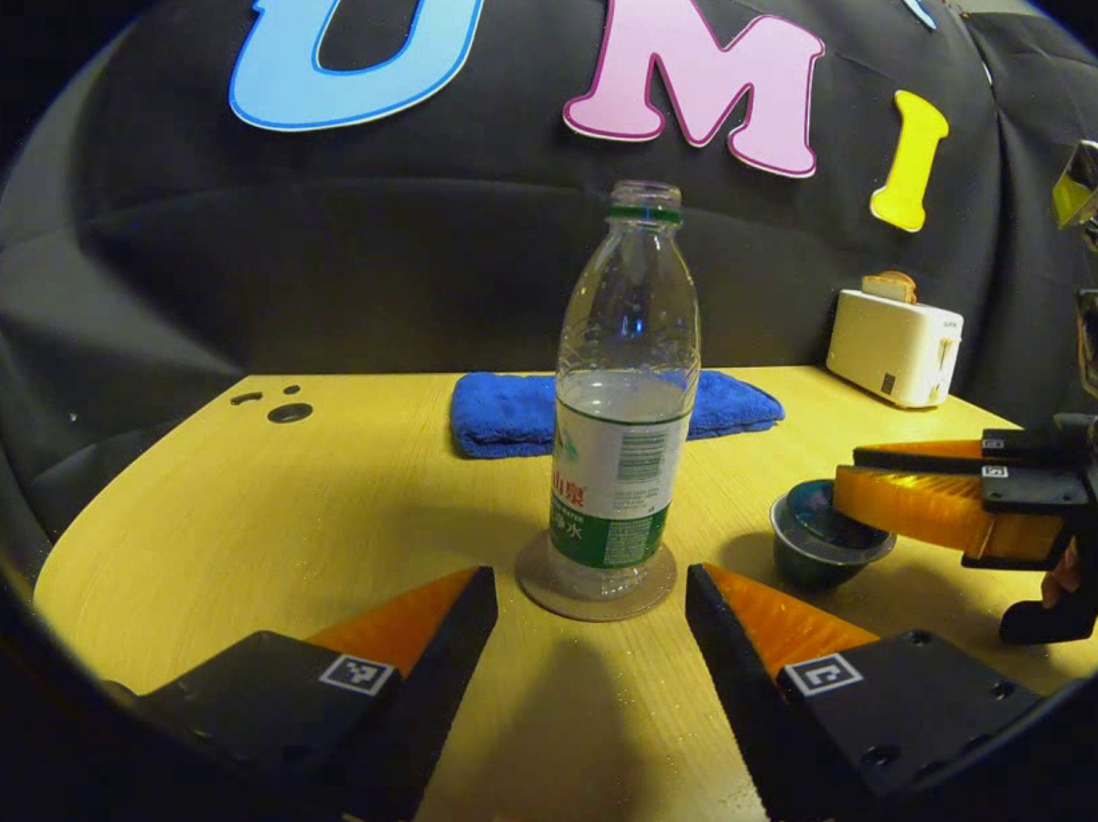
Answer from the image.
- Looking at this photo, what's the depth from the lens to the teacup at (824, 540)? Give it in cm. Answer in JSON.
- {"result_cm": 18}
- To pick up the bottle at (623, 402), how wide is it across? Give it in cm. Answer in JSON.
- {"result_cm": 5}
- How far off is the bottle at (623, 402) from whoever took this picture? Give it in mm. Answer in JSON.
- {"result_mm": 156}
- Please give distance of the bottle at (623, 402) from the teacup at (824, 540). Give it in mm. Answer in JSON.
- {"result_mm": 142}
